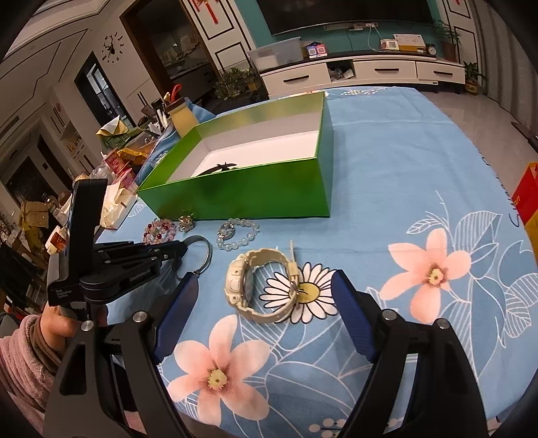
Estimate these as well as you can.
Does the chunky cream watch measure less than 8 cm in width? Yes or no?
Yes.
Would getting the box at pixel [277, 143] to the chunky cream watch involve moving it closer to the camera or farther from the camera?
Closer.
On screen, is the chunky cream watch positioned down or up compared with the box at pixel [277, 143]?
Down.
